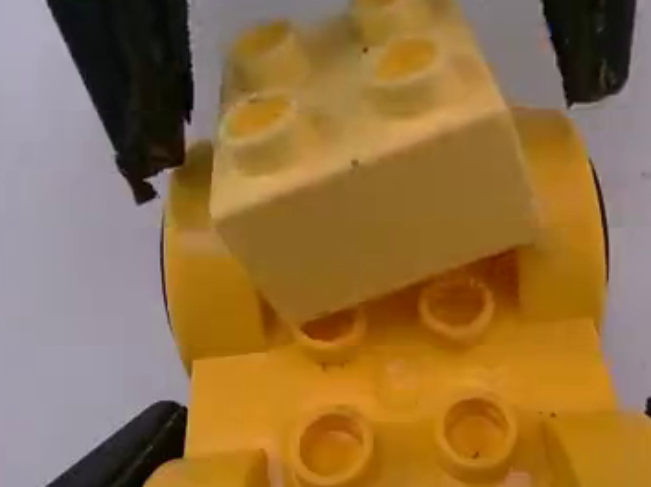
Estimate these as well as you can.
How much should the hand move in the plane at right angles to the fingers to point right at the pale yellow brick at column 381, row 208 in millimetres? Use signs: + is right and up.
(-5, 36)
